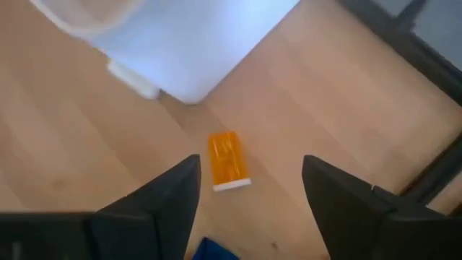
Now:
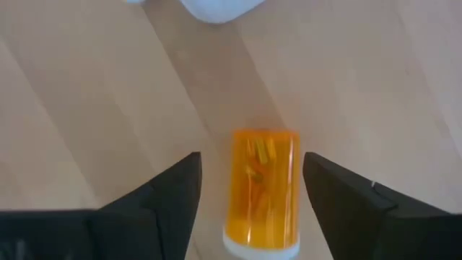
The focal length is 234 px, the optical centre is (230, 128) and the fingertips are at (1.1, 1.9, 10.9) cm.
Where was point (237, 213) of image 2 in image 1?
[216, 172]
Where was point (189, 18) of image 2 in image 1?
[182, 104]
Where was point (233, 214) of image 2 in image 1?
[214, 173]
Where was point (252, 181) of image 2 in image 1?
[219, 155]
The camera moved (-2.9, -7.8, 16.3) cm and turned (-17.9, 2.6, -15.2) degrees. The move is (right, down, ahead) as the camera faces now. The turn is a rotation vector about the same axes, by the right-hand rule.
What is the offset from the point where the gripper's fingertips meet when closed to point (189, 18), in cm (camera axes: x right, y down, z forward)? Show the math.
In image 1: (182, 104)
Lens distortion: small
With the camera's turn undone = (182, 104) rotated by (17.9, -2.6, 15.2) degrees = (185, 10)
Parallax in y = 10 - 18 = -8 px, too small to triangulate
Depth ~ 13.6 cm
Right of the camera = (x - centre x) * depth / focal length = (189 - 230) * 13.6 / 234 = -2.4 cm
Down from the camera = (y - centre y) * depth / focal length = (18 - 128) * 13.6 / 234 = -6.4 cm
Offset = (right, down, depth) - fingertips = (-2.4, -6.4, 13.6) - (1.1, 1.9, 10.9) = (-3.5, -8.3, 2.7) cm
Would closing now pinch that exact spot? no
